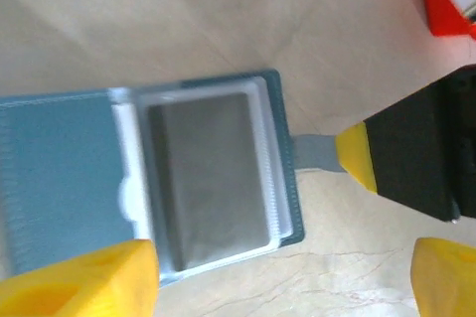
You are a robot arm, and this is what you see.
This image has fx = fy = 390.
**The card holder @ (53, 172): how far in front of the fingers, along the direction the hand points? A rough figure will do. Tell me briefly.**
Around 80 mm forward.

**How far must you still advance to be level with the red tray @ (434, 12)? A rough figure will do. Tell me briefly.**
Close to 218 mm.

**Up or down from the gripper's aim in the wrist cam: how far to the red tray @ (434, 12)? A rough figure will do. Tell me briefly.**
Shift 14 mm up to line up.

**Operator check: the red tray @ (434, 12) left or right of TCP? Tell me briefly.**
My answer: right.

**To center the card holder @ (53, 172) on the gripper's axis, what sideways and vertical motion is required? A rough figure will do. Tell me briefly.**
Move 105 mm left and 30 mm down.

